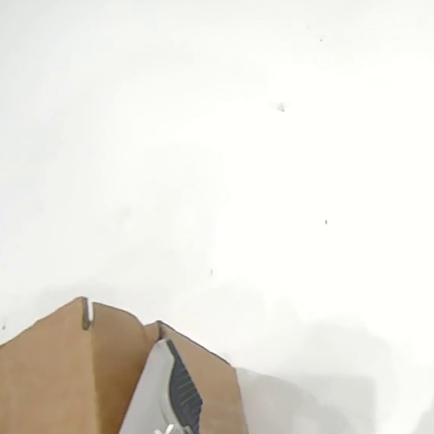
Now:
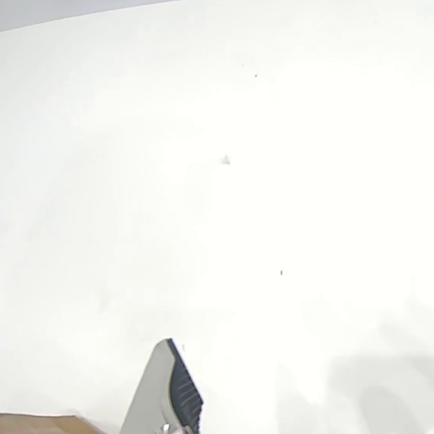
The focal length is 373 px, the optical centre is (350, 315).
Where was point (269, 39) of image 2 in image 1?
[338, 12]
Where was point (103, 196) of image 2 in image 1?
[139, 109]
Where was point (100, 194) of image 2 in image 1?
[136, 106]
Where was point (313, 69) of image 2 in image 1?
[378, 50]
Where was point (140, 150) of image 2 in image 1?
[188, 75]
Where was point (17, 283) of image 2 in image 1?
[19, 174]
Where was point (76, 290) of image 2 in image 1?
[92, 194]
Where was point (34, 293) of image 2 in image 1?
[39, 187]
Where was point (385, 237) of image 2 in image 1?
[431, 211]
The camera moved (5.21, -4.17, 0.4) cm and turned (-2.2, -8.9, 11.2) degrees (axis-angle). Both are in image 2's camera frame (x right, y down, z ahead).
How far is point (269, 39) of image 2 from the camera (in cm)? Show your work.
Match in image 1: (338, 12)
Lens distortion: too large to triangulate
Depth by eye ≈ 29.9 cm
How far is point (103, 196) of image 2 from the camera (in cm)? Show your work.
Match in image 1: (139, 109)
Lens distortion: too large to triangulate
Depth by eye ≈ 28.6 cm
